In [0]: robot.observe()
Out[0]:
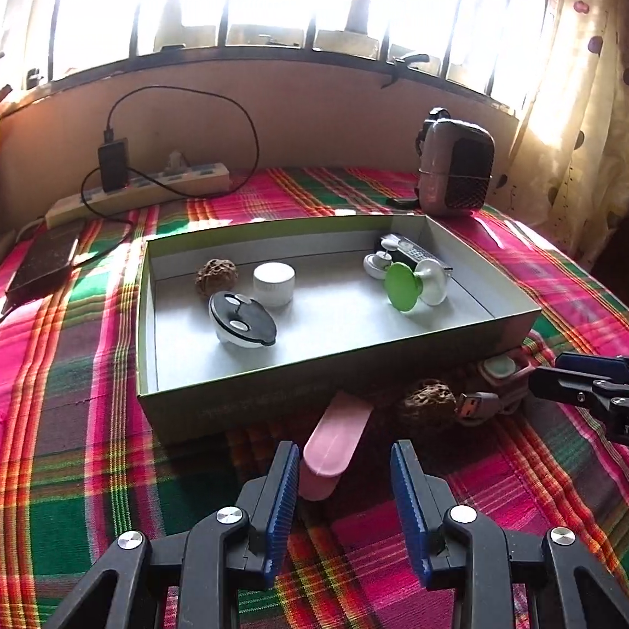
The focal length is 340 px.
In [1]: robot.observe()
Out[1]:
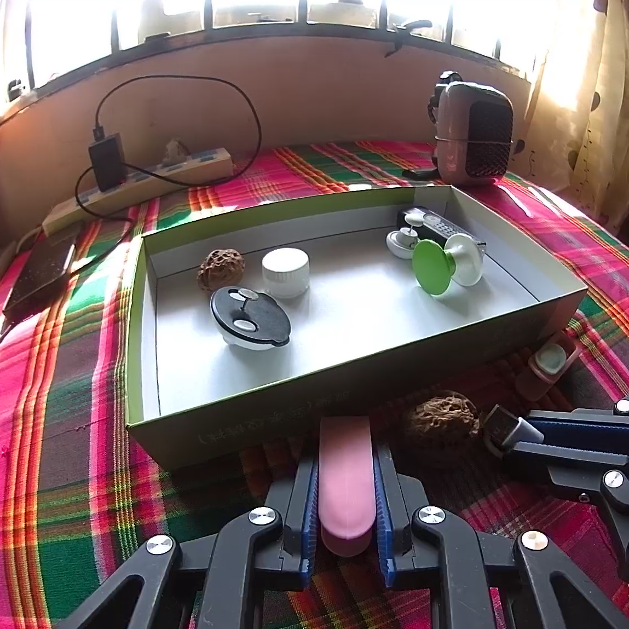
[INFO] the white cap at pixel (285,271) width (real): 2.6 cm.
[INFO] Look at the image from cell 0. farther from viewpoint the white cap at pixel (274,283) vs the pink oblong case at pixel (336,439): The white cap.
